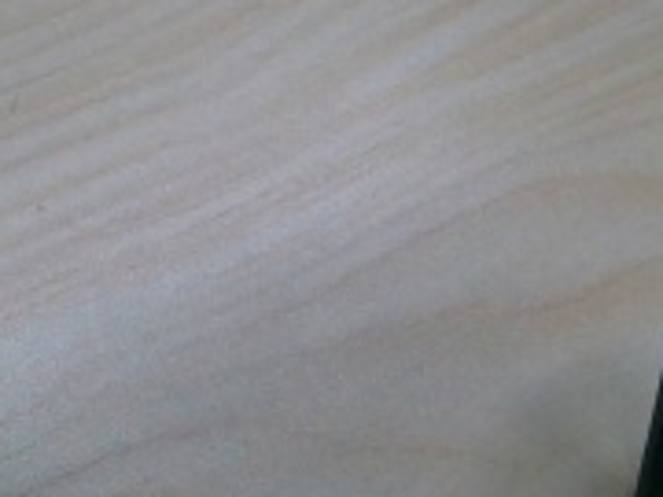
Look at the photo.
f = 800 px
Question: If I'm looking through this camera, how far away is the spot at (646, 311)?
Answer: 11.6 centimetres.

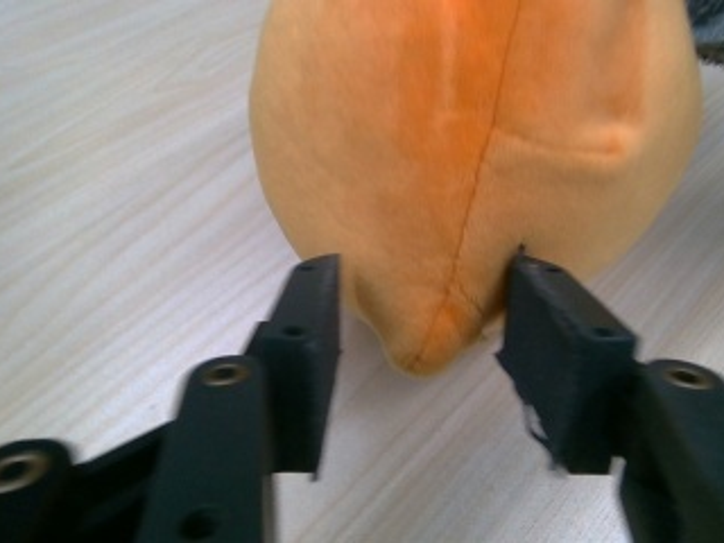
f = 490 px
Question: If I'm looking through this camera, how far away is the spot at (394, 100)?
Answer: 10.2 centimetres.

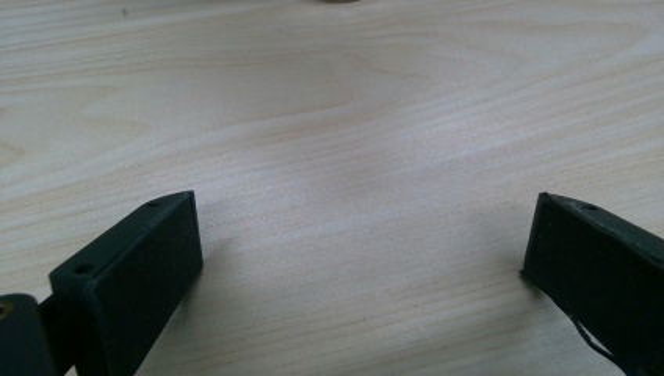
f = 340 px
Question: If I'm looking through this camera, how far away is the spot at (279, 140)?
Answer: 11.2 centimetres.

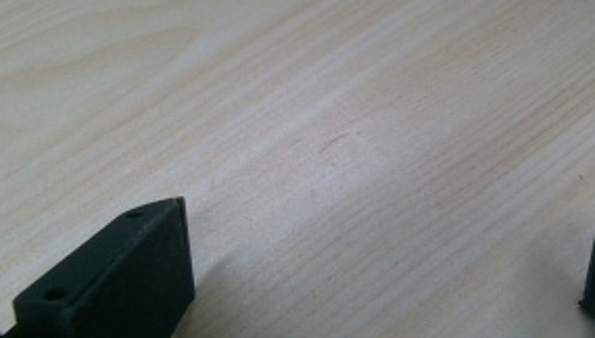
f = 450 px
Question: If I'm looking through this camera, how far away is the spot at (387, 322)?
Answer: 9.4 centimetres.

